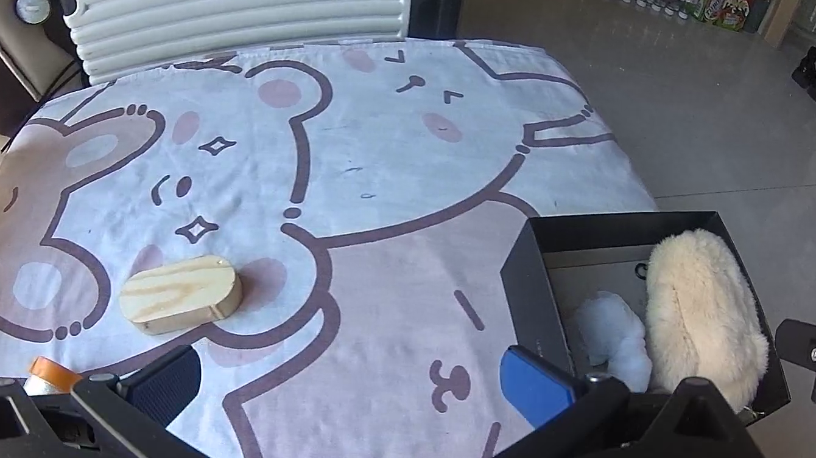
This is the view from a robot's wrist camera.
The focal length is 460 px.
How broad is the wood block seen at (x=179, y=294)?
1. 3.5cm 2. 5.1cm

2

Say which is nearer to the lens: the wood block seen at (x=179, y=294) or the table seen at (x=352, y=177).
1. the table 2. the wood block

2

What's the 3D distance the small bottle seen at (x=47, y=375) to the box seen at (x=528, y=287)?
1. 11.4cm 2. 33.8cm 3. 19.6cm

2

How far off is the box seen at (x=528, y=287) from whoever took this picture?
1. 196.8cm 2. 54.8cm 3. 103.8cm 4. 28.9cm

4

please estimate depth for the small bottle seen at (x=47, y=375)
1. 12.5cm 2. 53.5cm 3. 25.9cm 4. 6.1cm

3

